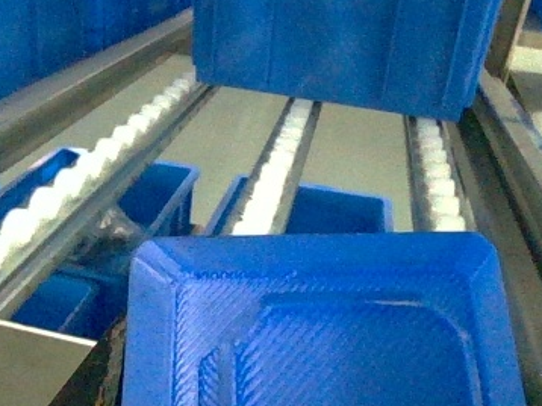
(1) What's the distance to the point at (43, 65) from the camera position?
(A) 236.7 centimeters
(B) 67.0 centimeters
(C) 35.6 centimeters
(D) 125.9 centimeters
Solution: B
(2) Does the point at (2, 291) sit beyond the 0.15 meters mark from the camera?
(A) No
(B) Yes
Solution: B
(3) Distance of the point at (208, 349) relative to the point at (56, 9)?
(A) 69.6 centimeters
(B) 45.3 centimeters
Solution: A
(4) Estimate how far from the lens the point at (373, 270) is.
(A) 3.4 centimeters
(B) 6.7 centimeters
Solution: B
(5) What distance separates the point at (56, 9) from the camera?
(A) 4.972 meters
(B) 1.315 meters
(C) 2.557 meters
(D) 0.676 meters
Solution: D
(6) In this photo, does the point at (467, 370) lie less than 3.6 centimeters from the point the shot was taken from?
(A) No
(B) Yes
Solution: A
